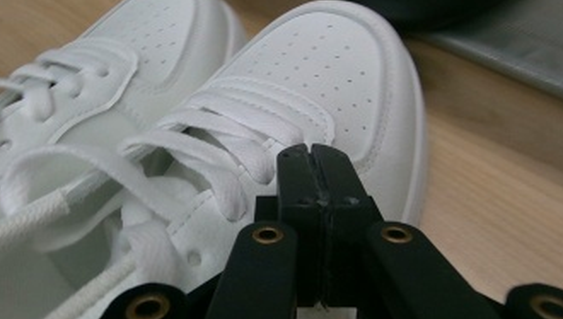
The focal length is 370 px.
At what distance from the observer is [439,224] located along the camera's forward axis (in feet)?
0.530

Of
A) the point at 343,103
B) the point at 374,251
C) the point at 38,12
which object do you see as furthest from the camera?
the point at 38,12

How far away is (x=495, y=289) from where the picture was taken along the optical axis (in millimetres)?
145

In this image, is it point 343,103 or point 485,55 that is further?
point 485,55

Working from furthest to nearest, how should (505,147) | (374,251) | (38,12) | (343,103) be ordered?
(38,12), (505,147), (343,103), (374,251)

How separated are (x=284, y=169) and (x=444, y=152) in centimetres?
11.5

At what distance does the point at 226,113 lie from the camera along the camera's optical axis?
13.6 cm

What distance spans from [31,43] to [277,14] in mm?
215

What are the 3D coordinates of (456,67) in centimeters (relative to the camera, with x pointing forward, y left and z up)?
(20.0, -9.4, 5.0)

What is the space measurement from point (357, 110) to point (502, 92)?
93 millimetres

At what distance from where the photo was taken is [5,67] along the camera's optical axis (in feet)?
0.983

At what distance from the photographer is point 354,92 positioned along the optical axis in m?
0.151

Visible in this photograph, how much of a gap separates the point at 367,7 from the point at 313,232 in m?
0.156

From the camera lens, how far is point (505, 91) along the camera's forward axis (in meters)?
0.186

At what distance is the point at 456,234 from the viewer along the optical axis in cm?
15.8

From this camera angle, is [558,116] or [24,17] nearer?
[558,116]

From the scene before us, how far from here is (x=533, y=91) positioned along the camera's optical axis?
18.3 cm

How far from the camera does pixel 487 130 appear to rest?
178 millimetres

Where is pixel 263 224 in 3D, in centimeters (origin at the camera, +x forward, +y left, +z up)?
(7.4, 0.4, -1.3)

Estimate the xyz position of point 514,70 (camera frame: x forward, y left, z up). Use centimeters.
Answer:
(18.4, -11.6, 4.4)

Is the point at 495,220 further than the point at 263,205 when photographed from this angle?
Yes
